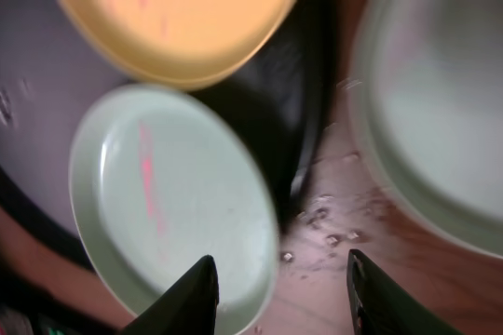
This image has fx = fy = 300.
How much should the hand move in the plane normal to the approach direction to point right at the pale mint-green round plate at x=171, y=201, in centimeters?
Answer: 8.2 cm left, then 5.4 cm down
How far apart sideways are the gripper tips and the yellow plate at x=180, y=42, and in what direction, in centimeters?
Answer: 6.0 cm left
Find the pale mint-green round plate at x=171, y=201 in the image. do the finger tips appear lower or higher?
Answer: lower
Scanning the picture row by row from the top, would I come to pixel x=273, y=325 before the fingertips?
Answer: no
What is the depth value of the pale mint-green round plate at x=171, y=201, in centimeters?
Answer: 24.0 cm
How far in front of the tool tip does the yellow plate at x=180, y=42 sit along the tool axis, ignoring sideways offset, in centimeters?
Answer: 13.2 cm
